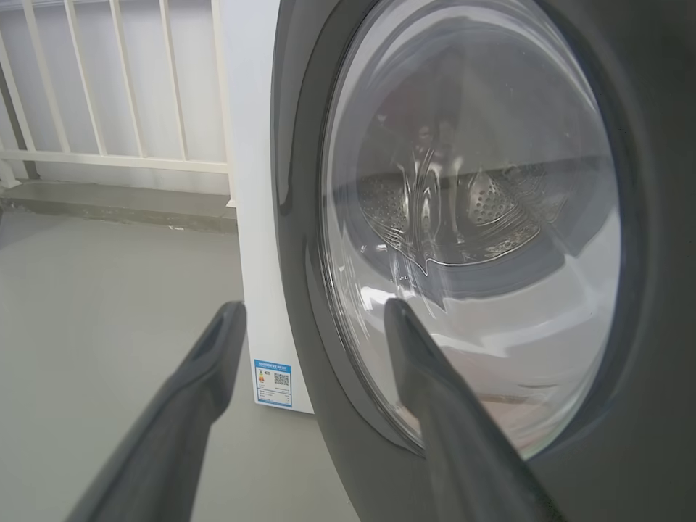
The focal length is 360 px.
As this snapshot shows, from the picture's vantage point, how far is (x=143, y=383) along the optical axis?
27.50 inches

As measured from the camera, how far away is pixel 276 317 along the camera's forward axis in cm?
56.6

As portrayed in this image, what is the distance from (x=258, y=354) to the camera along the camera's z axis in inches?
24.16

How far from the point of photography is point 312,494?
1.777 feet

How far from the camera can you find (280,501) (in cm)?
52.7

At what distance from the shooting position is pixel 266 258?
510mm

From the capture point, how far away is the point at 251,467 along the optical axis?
0.57 m

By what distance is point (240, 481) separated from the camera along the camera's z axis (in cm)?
54.9
